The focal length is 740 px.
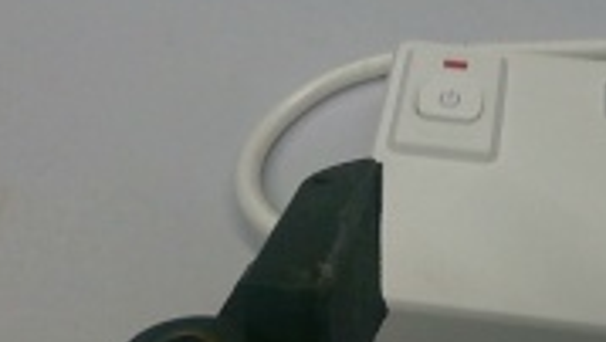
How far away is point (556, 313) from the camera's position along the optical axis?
15.7 cm

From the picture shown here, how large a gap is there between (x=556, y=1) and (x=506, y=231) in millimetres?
118

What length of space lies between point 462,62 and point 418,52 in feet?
0.043

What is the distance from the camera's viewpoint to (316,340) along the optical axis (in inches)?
2.76

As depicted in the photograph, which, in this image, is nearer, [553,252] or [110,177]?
[553,252]

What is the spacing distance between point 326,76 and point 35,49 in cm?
10.0

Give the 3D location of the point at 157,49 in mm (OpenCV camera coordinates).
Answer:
(-46, -40, 260)

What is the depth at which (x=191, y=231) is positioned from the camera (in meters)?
0.214

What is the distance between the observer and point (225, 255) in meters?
0.208

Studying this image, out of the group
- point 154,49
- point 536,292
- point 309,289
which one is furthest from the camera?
point 154,49

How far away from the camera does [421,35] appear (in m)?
0.249

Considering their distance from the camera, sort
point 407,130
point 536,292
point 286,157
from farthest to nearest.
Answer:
point 286,157
point 407,130
point 536,292

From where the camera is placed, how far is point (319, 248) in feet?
0.251

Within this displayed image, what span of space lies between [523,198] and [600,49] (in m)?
0.070

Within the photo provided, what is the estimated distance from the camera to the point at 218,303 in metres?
0.200

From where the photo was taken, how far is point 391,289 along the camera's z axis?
0.550 feet

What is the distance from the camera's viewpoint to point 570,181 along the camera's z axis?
17.7cm

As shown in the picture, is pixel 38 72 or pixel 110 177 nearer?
pixel 110 177

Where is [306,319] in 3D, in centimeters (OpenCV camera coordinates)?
(0.1, 1.4, 7.0)

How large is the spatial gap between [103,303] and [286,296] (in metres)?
0.145

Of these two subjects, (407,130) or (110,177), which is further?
(110,177)

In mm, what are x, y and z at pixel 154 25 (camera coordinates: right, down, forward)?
(-49, -50, 268)

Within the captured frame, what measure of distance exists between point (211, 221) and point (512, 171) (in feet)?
0.281
